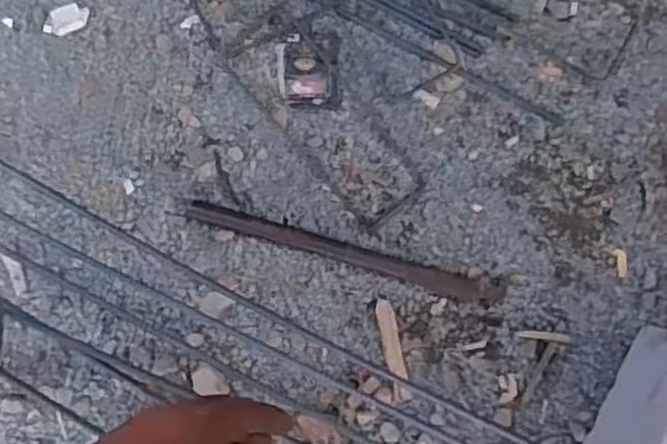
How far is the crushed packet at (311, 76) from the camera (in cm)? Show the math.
Opposite edges: (308, 36), (308, 108)
True size ≈ 10.7 cm
Apparent size = 108 − 36 = 72 px
Focal length ≈ 750 px
Distance from the camera = focal length × true size / apparent size = 750 × 10.7 / 72 = 111.5 cm
